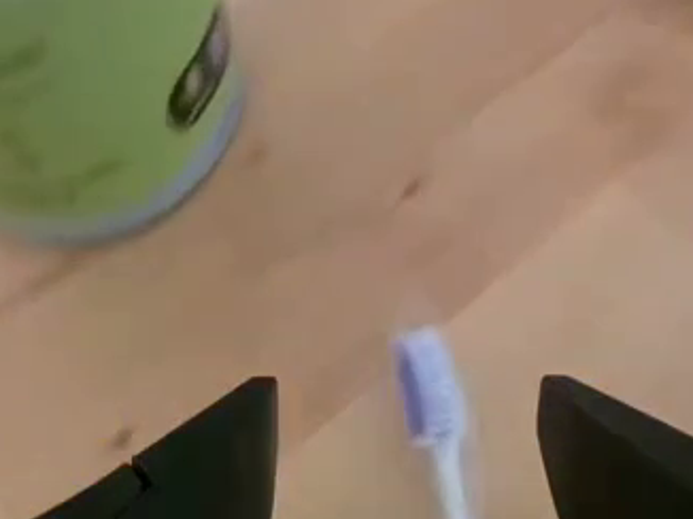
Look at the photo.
- What distance along the pointing axis separates the jaws from the toothbrush near (432, 396)?
- 58mm.
- Follow the gripper's pointing line: does it get within 50mm of the toothbrush near (432, 396)?
- Yes.
